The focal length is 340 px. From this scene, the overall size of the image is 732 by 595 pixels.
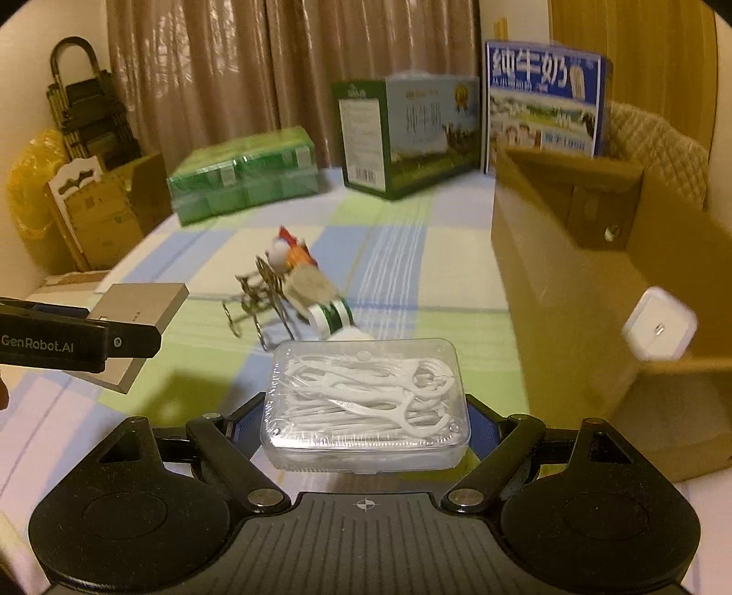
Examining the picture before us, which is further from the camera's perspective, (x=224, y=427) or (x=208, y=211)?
(x=208, y=211)

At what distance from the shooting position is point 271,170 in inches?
20.84

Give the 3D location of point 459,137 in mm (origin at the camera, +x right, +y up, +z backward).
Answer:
(177, 337, -568)

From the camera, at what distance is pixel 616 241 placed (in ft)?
1.21

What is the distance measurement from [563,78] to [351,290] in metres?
0.49

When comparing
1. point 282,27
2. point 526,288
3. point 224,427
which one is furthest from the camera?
point 282,27

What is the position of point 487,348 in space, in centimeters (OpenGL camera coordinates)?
(10.4, -2.8, -28.1)

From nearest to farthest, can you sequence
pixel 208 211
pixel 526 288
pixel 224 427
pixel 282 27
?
1. pixel 224 427
2. pixel 526 288
3. pixel 208 211
4. pixel 282 27

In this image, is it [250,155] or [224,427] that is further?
[250,155]

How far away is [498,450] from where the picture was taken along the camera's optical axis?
7.4cm

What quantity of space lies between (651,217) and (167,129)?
6.502 ft

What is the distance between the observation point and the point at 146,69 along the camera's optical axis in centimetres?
117.2

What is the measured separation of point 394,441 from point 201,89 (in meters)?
1.81

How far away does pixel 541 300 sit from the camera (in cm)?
20.7

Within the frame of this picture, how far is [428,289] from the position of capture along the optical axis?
351mm

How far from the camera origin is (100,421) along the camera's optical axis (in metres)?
0.24

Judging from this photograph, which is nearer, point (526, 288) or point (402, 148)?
point (526, 288)

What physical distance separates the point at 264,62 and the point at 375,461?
1.62 metres

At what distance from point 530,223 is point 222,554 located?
257 mm

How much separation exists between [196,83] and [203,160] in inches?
47.52

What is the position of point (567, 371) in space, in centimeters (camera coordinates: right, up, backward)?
(10.7, -2.9, -15.7)

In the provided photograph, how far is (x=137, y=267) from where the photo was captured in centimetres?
45.6

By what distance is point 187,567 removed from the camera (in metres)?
0.04
